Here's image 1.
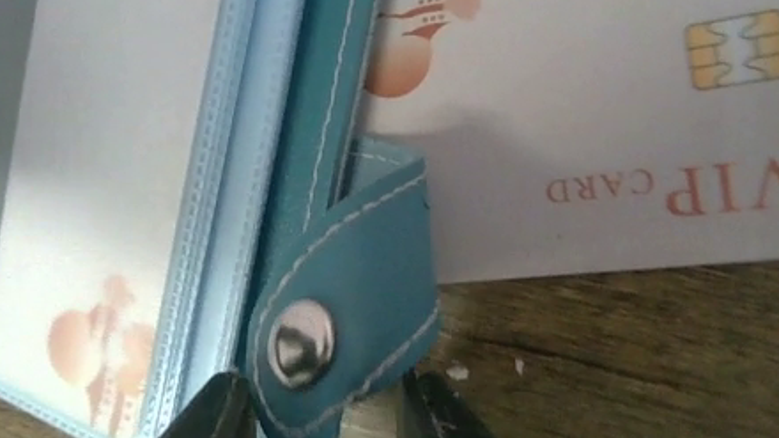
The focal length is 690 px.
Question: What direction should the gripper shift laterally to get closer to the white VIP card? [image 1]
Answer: right

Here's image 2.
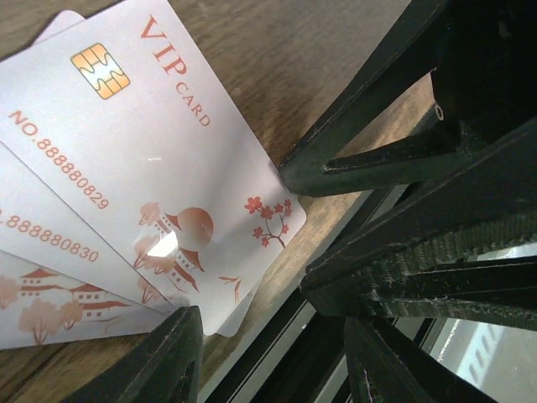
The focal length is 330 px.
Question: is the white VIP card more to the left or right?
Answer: left

